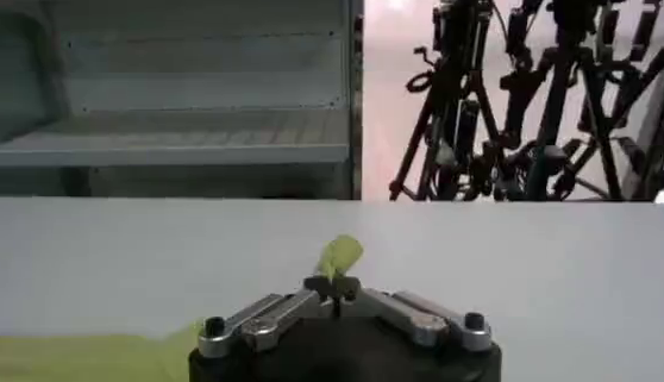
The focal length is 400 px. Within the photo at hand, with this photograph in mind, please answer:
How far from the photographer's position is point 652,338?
258 millimetres

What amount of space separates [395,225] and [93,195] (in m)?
1.25

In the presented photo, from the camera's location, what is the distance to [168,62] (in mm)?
1165

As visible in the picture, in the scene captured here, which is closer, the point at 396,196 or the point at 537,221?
the point at 537,221

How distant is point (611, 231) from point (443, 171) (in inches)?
21.61

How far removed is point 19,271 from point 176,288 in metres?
0.16

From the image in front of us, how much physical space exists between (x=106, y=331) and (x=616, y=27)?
1338mm

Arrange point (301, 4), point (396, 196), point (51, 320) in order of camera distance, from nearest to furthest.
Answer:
point (51, 320), point (301, 4), point (396, 196)

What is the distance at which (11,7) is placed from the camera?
1.05m

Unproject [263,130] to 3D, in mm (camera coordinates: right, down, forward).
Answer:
(-174, -153, 1002)

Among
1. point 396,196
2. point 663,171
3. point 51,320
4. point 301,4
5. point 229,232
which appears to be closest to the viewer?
point 51,320

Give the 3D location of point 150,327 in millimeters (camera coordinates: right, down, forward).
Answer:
(-130, 97, 274)

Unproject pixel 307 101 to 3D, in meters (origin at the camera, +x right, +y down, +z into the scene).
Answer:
(-0.074, -0.267, 1.190)

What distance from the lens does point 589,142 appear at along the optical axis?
1.12 meters

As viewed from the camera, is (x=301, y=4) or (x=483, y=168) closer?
(x=483, y=168)

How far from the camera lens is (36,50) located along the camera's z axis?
1.13m

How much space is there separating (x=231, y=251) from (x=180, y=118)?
87.6 cm

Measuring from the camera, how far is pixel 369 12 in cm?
111.4

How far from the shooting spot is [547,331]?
26.5 cm

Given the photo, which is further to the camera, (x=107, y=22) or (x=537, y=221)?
(x=107, y=22)

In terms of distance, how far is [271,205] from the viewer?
0.46 m

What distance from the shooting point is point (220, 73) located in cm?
117.0

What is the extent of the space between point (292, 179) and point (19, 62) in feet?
2.73
